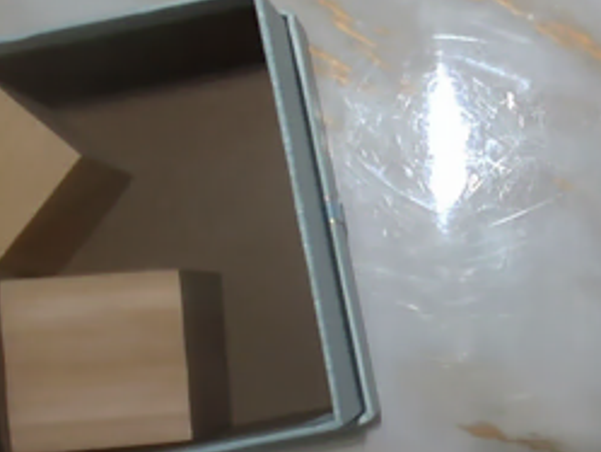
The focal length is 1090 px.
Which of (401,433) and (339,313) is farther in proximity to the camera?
(401,433)

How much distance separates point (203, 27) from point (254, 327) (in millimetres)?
115

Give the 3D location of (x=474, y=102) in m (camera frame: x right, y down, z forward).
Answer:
(0.068, -0.048, 0.426)

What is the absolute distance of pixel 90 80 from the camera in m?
0.429

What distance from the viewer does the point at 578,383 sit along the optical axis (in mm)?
412

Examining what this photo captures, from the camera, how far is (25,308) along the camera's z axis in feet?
1.250

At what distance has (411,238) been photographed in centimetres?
42.6

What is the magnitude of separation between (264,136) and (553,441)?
6.44 inches

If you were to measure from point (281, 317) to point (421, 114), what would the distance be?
0.096m

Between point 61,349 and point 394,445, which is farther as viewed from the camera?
point 394,445

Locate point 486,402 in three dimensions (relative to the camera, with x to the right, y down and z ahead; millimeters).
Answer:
(72, 69, 417)

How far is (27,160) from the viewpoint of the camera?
39.3cm

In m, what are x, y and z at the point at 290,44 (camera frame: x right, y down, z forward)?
(-0.003, -0.068, 0.421)

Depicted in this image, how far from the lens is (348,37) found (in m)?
0.435

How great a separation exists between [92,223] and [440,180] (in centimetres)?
13.4

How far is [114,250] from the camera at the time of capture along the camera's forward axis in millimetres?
440

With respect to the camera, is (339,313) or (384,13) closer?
(339,313)

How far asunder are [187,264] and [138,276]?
61 mm

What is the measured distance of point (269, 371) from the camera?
0.427m

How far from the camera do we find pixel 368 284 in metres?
0.428

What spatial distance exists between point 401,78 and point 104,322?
14.8 centimetres
